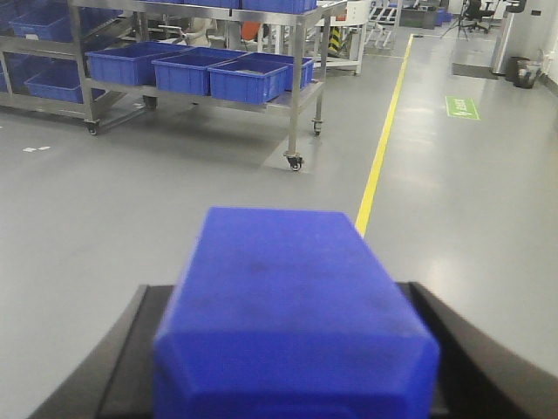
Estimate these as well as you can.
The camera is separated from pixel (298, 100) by 238 centimeters.
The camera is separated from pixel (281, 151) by 281 centimeters.
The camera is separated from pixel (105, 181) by 237 centimeters.
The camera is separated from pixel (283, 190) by 233 centimeters.
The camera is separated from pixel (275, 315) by 7 centimeters.
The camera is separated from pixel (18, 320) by 147 centimeters.
